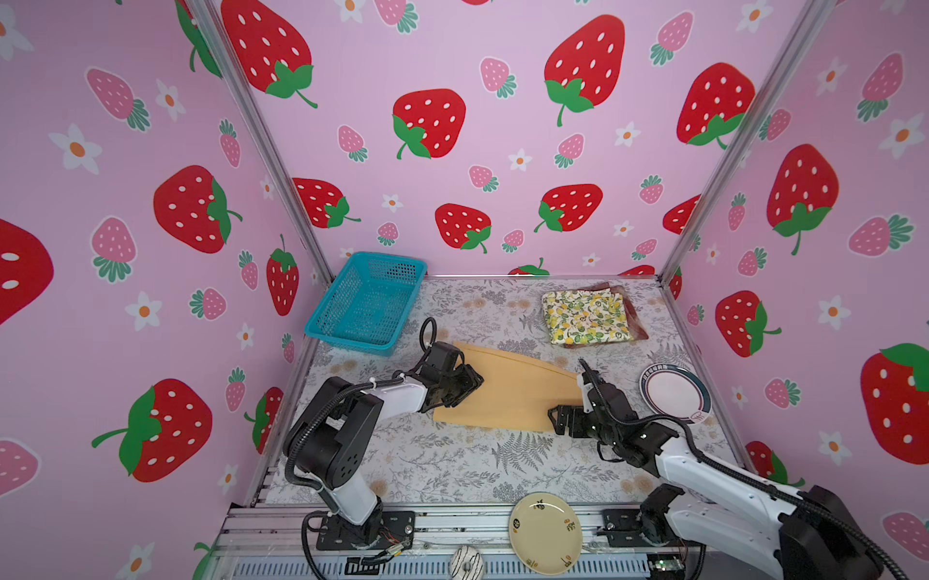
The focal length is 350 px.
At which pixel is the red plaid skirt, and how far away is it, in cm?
(637, 331), 107.6 cm
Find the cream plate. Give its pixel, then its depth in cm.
(546, 531), 75.0 cm
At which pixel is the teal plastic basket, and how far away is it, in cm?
(367, 308), 115.8 cm
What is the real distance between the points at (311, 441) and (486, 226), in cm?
82.8
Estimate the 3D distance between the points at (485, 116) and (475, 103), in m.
0.037
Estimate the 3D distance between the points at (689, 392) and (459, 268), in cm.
79.0
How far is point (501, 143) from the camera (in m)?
0.924
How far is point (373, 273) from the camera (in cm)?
119.8
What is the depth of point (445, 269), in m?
1.237
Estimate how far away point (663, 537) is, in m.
0.681
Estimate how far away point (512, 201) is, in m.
1.055
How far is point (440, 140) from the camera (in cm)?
91.5
